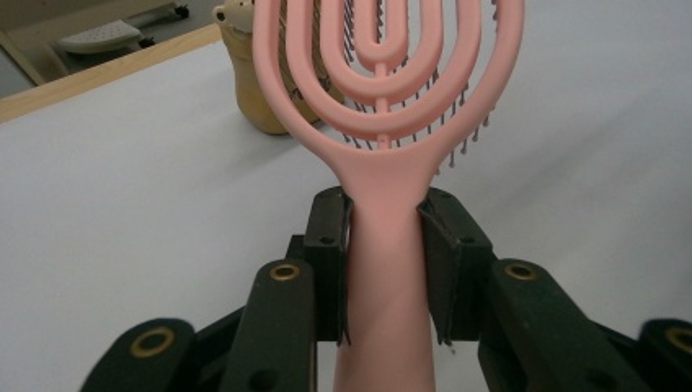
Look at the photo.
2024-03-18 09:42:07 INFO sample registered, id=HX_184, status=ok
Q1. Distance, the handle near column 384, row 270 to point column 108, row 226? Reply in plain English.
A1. Going straight from the handle near column 384, row 270 to point column 108, row 226 covers 8.5 inches.

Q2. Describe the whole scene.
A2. A black two-jaw gripper is holding a pink hairbrush by its handle, with the brush head pointing away over a white surface. Behind the brush is a tan, rounded object, partly hidden from view. A wooden edge runs along the far left side of the surface, and part of the room shows beyond it.

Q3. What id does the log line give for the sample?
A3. HX_184

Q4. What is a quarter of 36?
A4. A quarter of 36 is 9.

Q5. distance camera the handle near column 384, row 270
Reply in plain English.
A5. Along the camera's viewing axis, the handle near column 384, row 270 is 3.1 inches out.

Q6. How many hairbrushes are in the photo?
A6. Just one

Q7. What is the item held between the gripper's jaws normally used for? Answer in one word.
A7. Brushing

